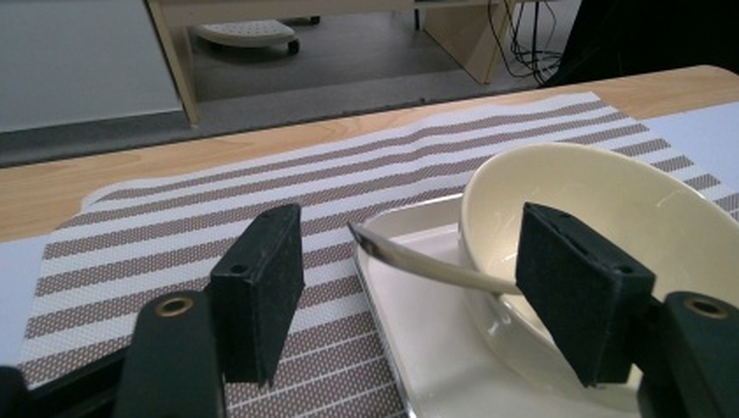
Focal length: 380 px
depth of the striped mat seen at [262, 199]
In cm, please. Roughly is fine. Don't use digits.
Twenty-four centimetres

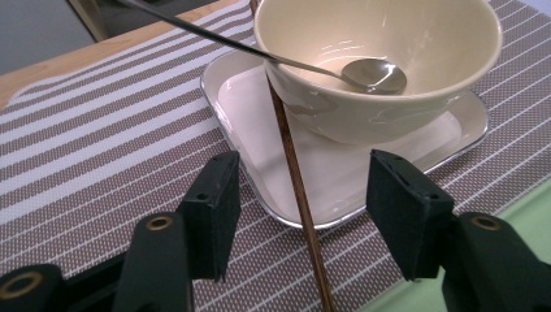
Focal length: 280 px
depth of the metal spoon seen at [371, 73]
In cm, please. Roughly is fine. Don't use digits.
Nineteen centimetres

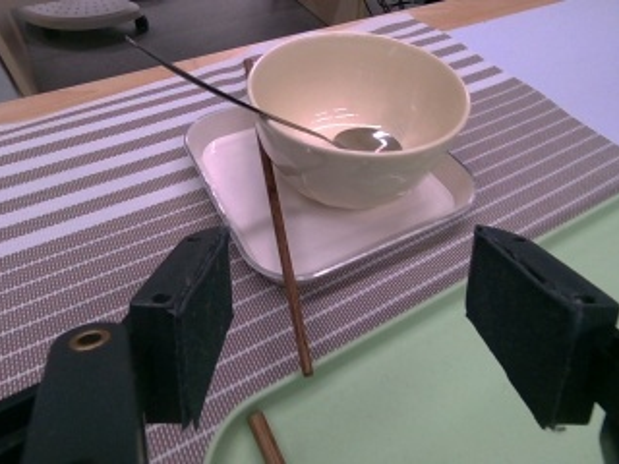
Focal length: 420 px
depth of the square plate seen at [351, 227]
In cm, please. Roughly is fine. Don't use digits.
Twenty-five centimetres

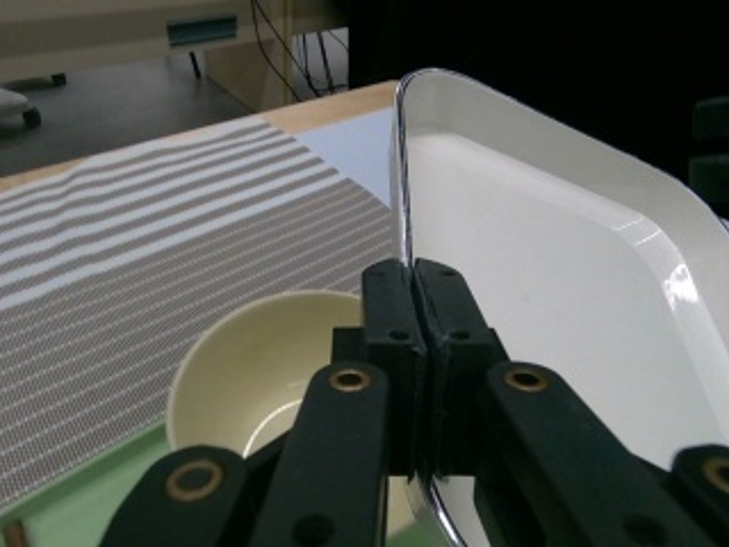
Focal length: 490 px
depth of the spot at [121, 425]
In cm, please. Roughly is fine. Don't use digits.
Twenty-five centimetres

